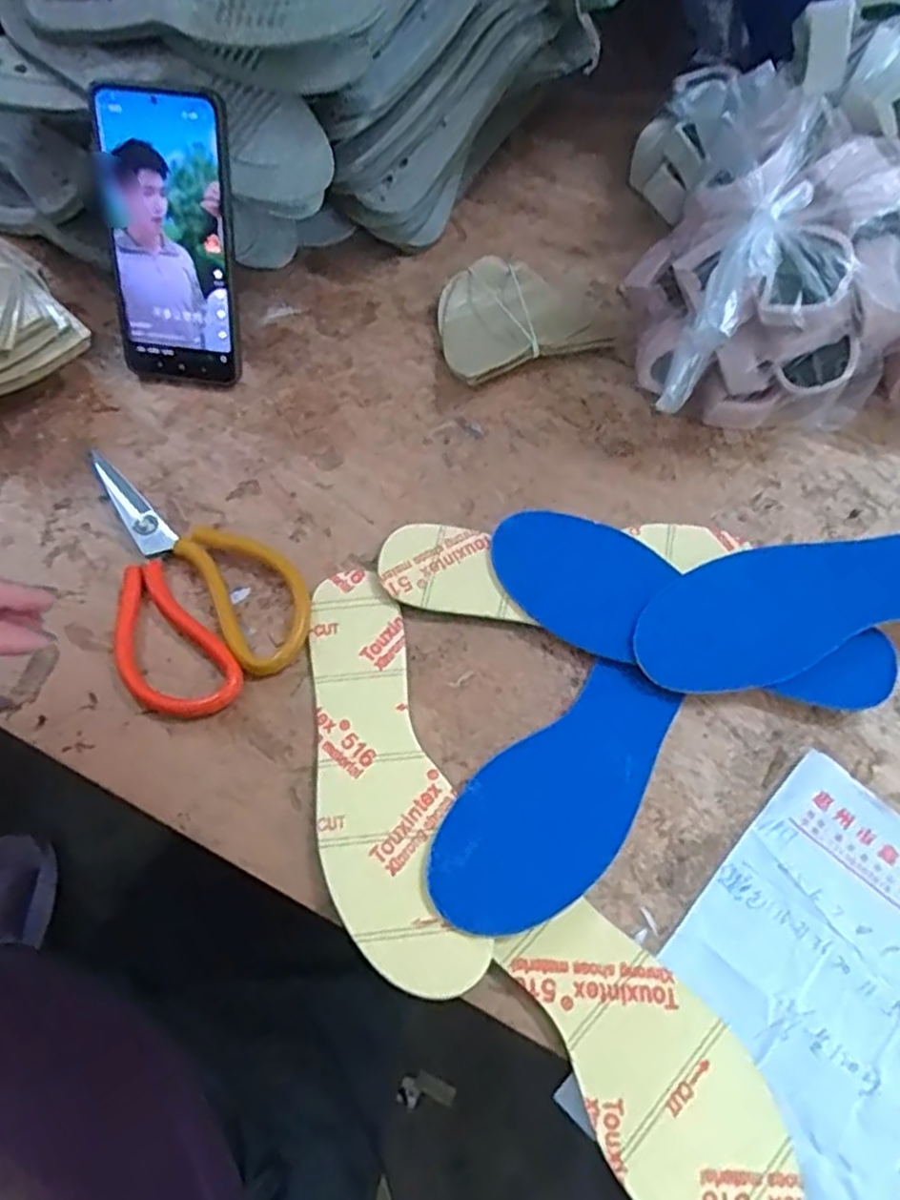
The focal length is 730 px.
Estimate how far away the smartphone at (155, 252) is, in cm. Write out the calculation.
Opposite edges: (157, 88), (177, 381)
Physical size parallel to the image plane ≈ 18.1 cm
Size in pixels = √((177 − 157)² + (381 − 88)²) = 294 px
Depth = focal length × physical size / size in pixels = 730 × 18.1 / 294 = 44.9 cm
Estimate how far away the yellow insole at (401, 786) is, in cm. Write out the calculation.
Opposite edges: (323, 581), (444, 999)
Physical size parallel to the image plane ≈ 22.1 cm
Size in pixels = √((444 − 323)² + (999 − 581)²) = 435 px
Depth = focal length × physical size / size in pixels = 730 × 22.1 / 435 = 37.1 cm
